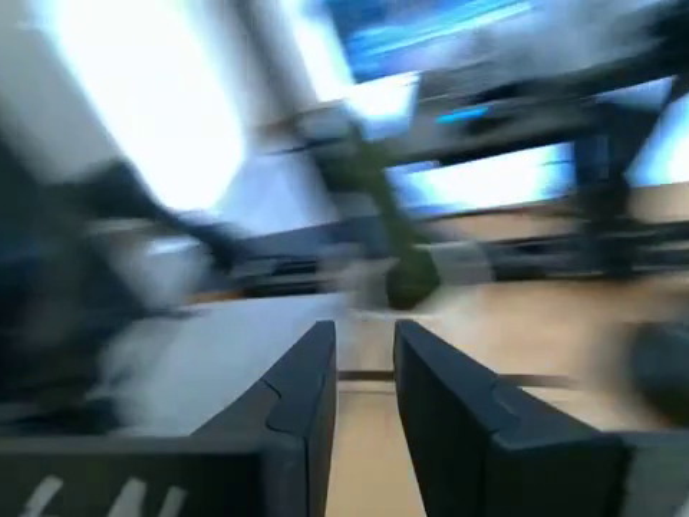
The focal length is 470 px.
more distant of the spot at (293, 427) / the spot at (195, 170)	the spot at (195, 170)
the spot at (507, 246) depth estimate	73.9 cm
camera depth of the spot at (231, 333)	81.8 cm
